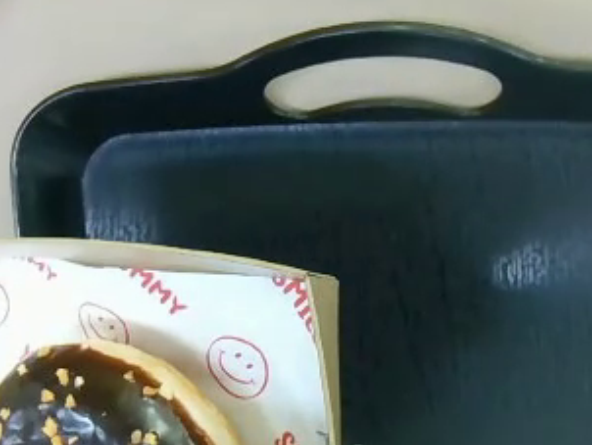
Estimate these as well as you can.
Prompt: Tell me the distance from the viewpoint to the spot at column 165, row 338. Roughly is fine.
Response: About 16 centimeters

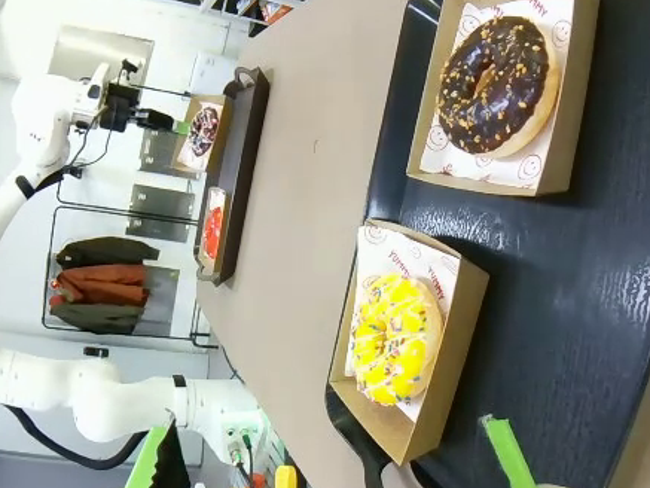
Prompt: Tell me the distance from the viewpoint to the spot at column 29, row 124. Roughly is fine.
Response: About 87 centimeters

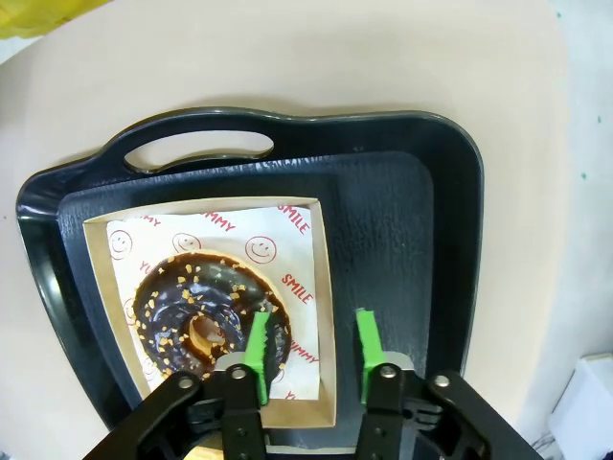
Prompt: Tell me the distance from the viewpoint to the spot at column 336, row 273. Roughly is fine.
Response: About 20 centimeters

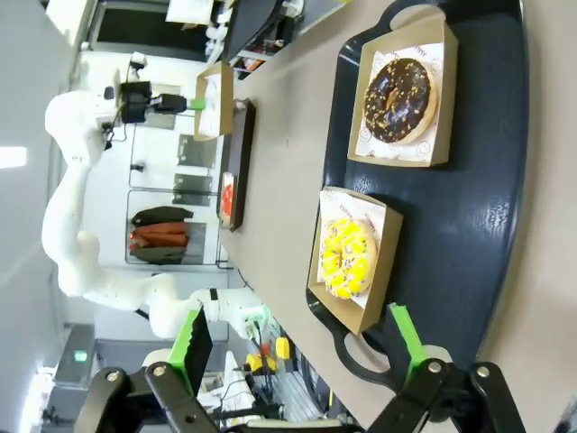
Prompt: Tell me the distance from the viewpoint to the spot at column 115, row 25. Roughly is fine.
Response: About 341 centimeters

